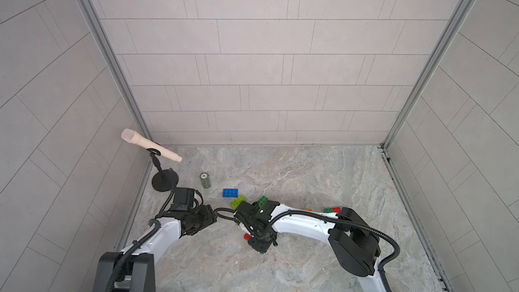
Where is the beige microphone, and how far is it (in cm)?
(129, 134), 84.4 cm
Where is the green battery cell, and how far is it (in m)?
(204, 177), 1.012 m
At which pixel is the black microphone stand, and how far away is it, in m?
(165, 180), 1.059 m
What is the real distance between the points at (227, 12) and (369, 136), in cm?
83.8
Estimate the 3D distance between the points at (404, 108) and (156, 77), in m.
1.04
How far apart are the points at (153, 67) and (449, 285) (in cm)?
132.5
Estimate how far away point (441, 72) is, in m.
0.88
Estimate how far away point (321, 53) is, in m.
0.90
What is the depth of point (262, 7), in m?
0.79
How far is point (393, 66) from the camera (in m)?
0.94
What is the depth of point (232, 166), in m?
1.13
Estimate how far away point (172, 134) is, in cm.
119.6
